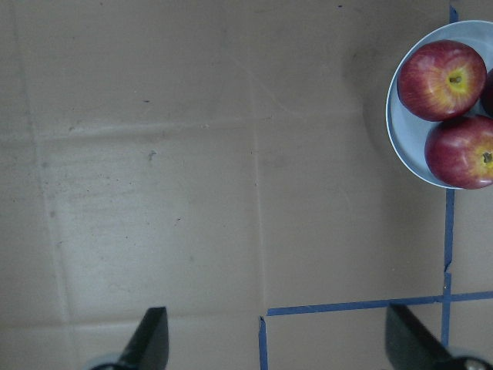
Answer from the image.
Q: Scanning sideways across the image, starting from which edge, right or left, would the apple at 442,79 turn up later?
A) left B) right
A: A) left
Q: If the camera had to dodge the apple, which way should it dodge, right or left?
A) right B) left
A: B) left
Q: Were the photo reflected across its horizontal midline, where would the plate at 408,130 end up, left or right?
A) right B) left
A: A) right
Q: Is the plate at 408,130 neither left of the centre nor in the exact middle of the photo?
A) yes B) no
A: A) yes
